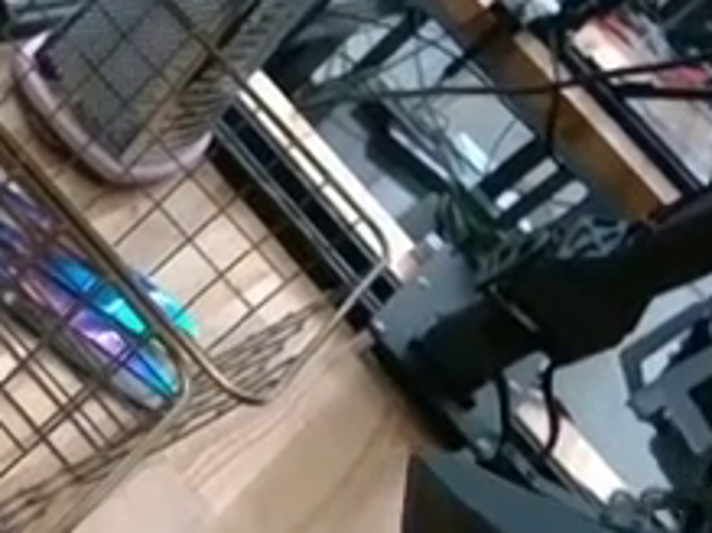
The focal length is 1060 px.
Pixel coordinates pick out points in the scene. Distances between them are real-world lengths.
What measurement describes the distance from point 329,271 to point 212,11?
26.5 cm

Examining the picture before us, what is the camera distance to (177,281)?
2.214 ft

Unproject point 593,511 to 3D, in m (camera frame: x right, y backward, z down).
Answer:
(0.167, -0.826, 0.181)

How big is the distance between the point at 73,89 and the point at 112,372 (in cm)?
19.4

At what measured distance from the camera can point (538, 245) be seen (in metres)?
0.738

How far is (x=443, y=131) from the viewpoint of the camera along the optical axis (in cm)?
313.1

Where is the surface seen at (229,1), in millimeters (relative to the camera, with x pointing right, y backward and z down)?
(-75, -615, -152)

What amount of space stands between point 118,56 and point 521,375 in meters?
0.436

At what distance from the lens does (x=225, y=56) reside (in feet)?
2.093

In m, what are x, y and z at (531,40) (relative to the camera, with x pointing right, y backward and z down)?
(0.258, -1.784, -0.352)

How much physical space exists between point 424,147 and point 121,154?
248.9 cm

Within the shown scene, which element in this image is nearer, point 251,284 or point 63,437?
point 63,437

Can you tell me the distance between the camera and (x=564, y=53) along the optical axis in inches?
72.21

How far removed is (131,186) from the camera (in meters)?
0.698

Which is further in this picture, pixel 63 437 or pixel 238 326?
pixel 238 326

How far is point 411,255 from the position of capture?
950 millimetres

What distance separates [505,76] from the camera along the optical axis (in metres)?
1.790

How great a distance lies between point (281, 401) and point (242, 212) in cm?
17.0

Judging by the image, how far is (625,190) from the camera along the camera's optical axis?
1.790m

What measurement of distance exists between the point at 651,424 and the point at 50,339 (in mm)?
2229
